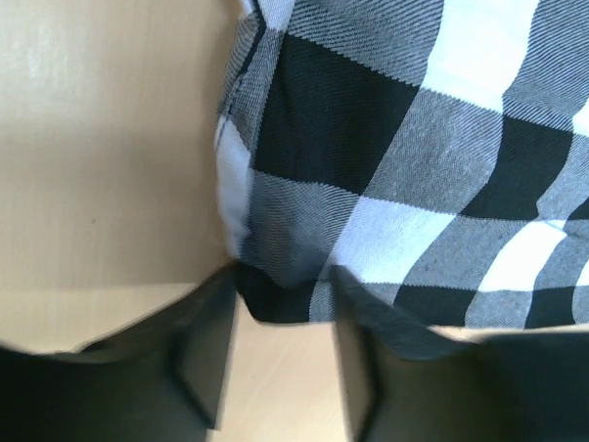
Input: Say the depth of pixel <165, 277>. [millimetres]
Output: roughly 142 mm
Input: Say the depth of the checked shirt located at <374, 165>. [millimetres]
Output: roughly 124 mm
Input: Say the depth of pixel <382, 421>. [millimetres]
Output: roughly 60 mm
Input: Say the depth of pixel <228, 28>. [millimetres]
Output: roughly 98 mm
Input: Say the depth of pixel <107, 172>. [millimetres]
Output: roughly 112 mm
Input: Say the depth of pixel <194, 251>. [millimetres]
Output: roughly 138 mm
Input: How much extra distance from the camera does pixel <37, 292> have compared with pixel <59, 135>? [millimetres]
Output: roughly 28 mm
